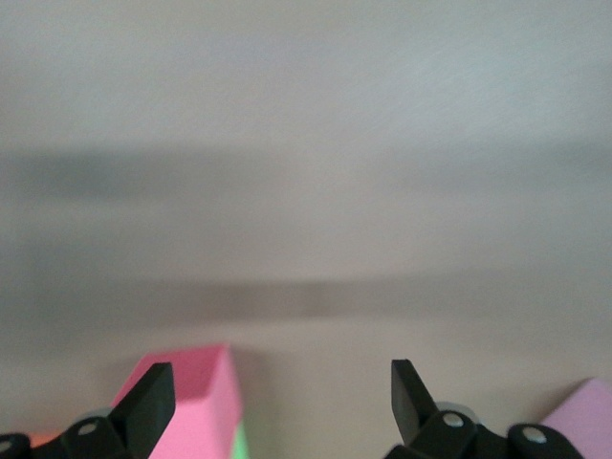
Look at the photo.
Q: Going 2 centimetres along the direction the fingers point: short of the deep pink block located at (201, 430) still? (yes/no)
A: yes
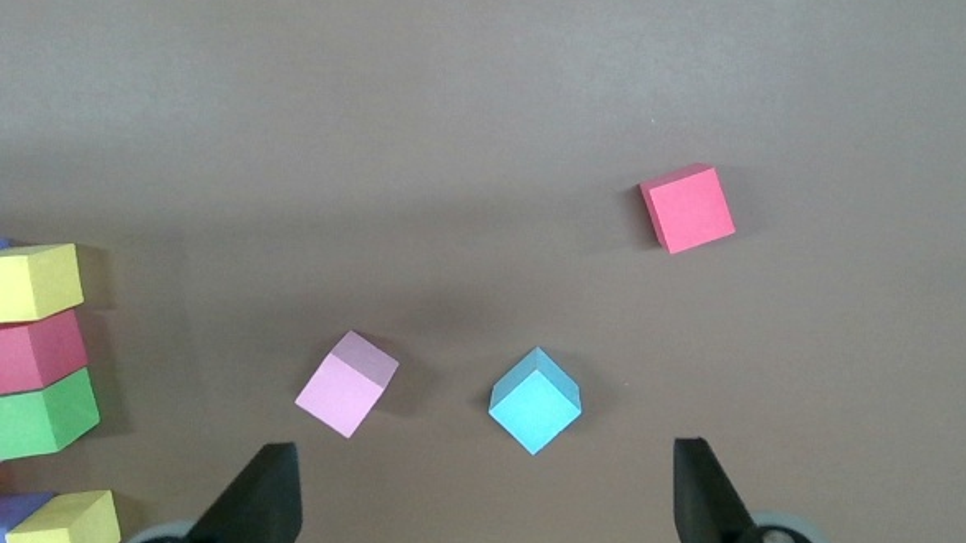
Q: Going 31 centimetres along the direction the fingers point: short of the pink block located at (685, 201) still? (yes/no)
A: yes
